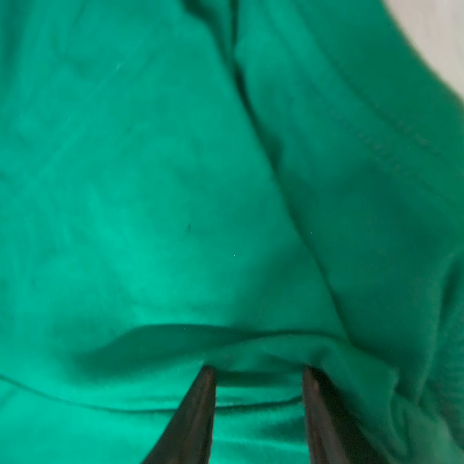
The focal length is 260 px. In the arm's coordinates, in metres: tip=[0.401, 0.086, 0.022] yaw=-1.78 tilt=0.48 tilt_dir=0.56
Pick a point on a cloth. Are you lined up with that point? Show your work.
Cloth: pixel (186, 182)
Going straight down, the gripper lands at: (256, 378)
Gap right in the picture ≈ -0.028 m
Gap up in the picture ≈ 0.067 m
Picture right, in the arm's axes = (cos(yaw), sin(yaw)) = (cos(-1.78), sin(-1.78)) = (-0.208, -0.978)
Picture up, in the arm's axes = (-sin(yaw), cos(yaw)) = (0.978, -0.208)
Move = gap right × picture right + gap up × picture up = -0.028 × (-0.208, -0.978) + 0.067 × (0.978, -0.208) = (0.071, 0.013) m
Goal = tip + move = (0.401, 0.086) + (0.071, 0.013) = (0.472, 0.099) m
Distance to move = √(0.071² + 0.013²) = 0.072 m
Lined up (within 0.02 m)? 0.072 ≥ 0.02, so no
